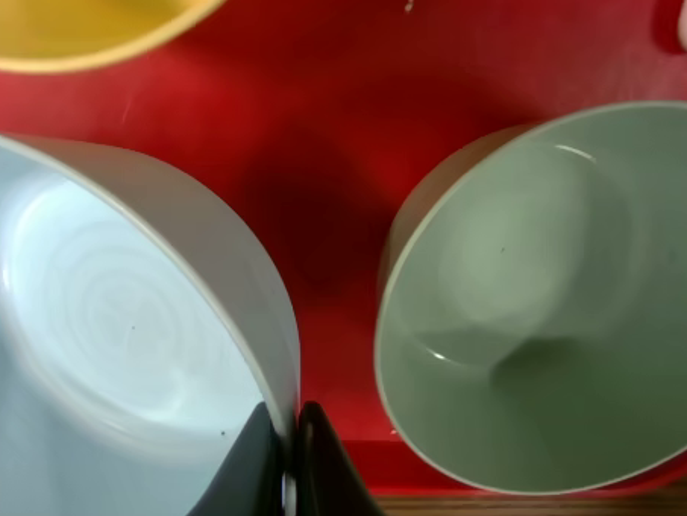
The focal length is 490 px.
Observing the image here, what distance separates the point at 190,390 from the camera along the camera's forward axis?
0.132 metres

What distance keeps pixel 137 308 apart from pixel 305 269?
0.199ft

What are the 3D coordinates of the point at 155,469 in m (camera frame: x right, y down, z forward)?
(-0.053, 0.059, 0.133)

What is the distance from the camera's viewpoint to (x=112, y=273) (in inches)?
4.90

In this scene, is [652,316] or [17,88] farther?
[652,316]

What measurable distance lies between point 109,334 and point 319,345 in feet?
0.251

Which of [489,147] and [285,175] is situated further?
[285,175]

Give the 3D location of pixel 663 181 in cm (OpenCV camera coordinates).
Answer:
(9.5, -2.3, 15.7)

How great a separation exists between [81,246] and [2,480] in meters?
0.063

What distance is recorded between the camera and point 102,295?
4.99 inches

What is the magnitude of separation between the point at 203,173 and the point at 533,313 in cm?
12.8

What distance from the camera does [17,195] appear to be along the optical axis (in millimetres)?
115

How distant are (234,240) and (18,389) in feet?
0.274

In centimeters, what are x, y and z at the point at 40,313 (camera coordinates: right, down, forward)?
(-8.5, 1.5, 12.9)

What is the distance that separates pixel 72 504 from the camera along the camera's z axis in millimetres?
123

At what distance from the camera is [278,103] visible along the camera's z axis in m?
0.148

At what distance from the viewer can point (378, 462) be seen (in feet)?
0.659

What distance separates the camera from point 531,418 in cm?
18.0

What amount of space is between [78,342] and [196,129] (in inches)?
2.81

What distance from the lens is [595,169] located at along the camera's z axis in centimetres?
16.6

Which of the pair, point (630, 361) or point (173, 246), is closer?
point (173, 246)

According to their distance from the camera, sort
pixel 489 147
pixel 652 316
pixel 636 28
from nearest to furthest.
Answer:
pixel 489 147 < pixel 636 28 < pixel 652 316

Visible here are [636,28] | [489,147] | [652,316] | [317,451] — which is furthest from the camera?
[652,316]
